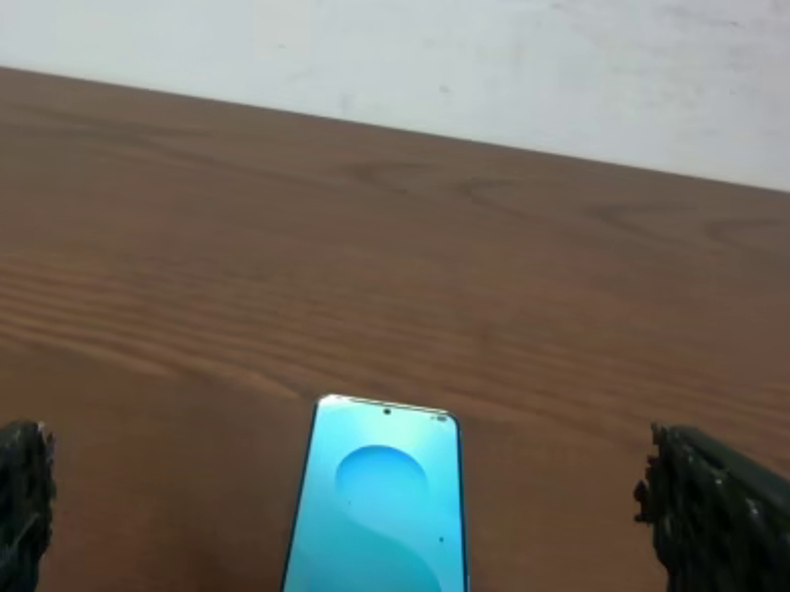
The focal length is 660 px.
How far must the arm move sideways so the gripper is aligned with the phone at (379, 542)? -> Around 0.013 meters to the right.
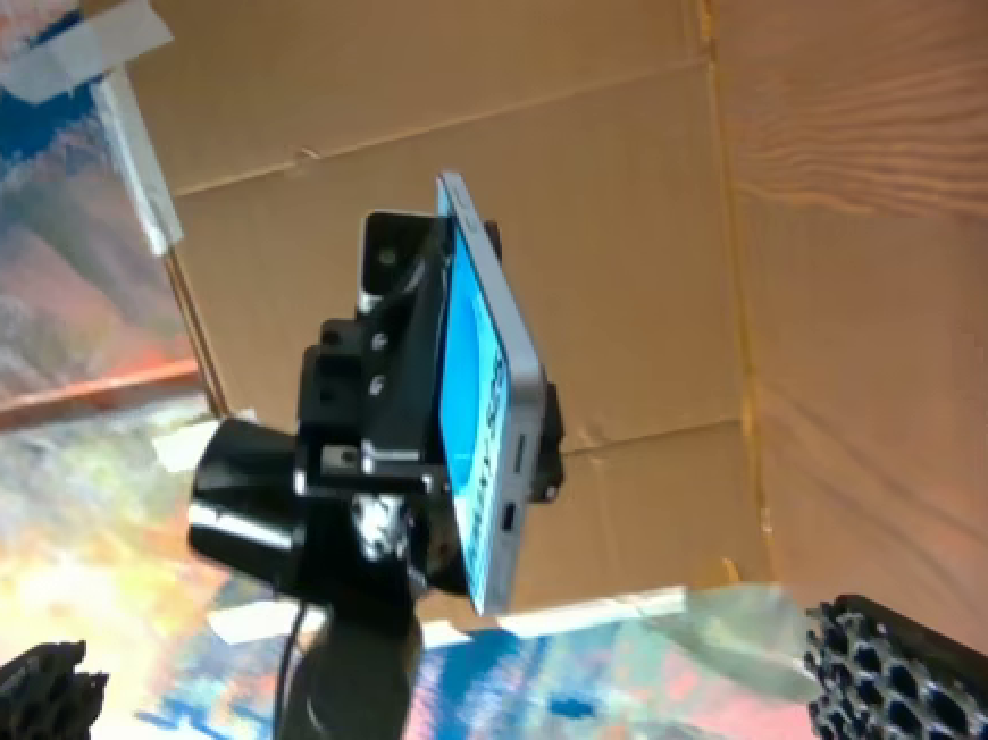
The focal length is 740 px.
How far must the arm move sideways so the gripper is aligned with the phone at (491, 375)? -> Around 0.015 meters to the right.
